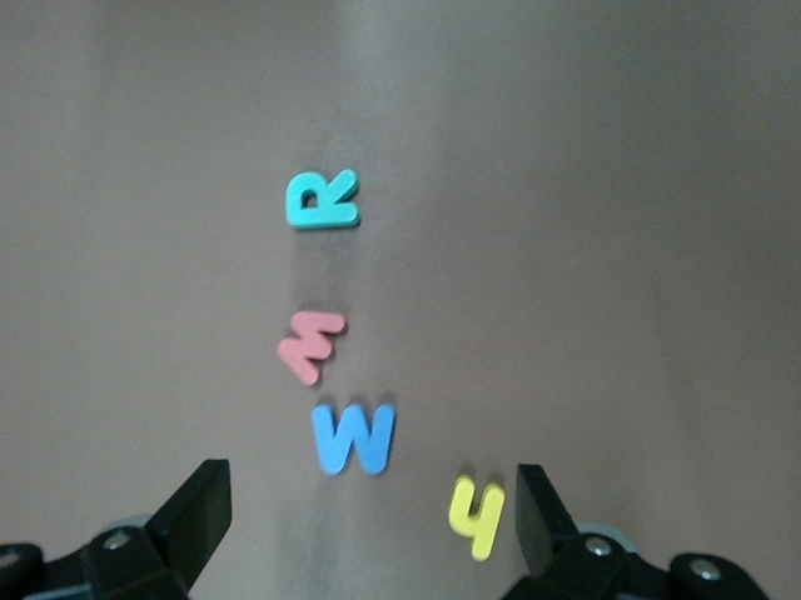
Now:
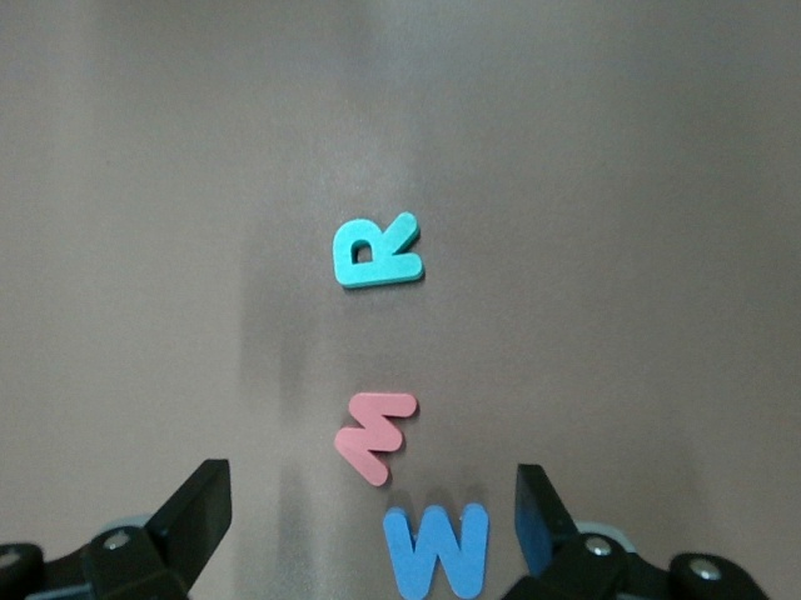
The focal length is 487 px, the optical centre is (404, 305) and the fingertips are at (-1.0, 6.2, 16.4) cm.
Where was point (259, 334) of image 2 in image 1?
[224, 261]
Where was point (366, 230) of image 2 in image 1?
[314, 182]
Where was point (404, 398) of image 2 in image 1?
[336, 318]
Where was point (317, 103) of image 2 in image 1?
[283, 73]
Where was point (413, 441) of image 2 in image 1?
[341, 353]
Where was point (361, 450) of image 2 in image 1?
[297, 357]
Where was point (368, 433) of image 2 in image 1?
[304, 344]
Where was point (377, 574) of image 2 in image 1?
[305, 454]
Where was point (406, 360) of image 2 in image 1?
[340, 288]
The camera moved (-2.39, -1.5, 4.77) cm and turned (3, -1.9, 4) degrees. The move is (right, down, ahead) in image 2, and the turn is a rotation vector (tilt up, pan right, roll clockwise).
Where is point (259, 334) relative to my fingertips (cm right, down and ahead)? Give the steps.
Same point in image 1: (224, 261)
Lens distortion: small
Corrected for the turn = (224, 261) rotated by (-3, 1.9, -4) degrees = (241, 299)
Shift in y = 299 - 334 = -35 px
Pixels from centre = 299 - 305 = -6 px
Depth = (focal length × move down - pixels from centre × move ahead) / shift = (487 × (-1.5) - (-6) × 4.77) / (-35) = (-730.5 - (-28.62)) / (-35) = -701.88 / (-35) = 20.1 cm
Right of the camera = (x - centre x) × depth / focal length = (259 - 404) × 20.1 / 487 = -6.0 cm
Down from the camera = (y - centre y) × depth / focal length = (334 - 305) × 20.1 / 487 = 1.2 cm
From the fingertips = (right, down, depth) - fingertips = (-6.0, 1.2, 20.1) - (-1.0, 6.2, 16.4) = (-5.0, -5.0, 3.7) cm
Would the fingertips close on that exact spot? no
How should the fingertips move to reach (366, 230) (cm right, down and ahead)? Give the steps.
Same point in image 1: (314, 182)
Lens distortion: small
Corrected for the turn = (314, 182) rotated by (-3, 1.9, -4) degrees = (324, 215)
Shift in x = 324 - 366 = -42 px
Pixels from centre = 324 - 404 = -80 px
Depth = (focal length × move right - pixels from centre × move ahead) / shift = (487 × (-2.39) - (-80) × 4.77) / (-42) = (-1163.93 - (-381.6)) / (-42) = -782.33 / (-42) = 18.6 cm
Right of the camera = (x - centre x) × depth / focal length = (366 - 404) × 18.6 / 487 = -1.5 cm
Down from the camera = (y - centre y) × depth / focal length = (230 - 305) × 18.6 / 487 = -2.9 cm
From the fingertips = (right, down, depth) - fingertips = (-1.5, -2.9, 18.6) - (-1.0, 6.2, 16.4) = (-0.5, -9.1, 2.2) cm
Would the fingertips close on that exact spot? no
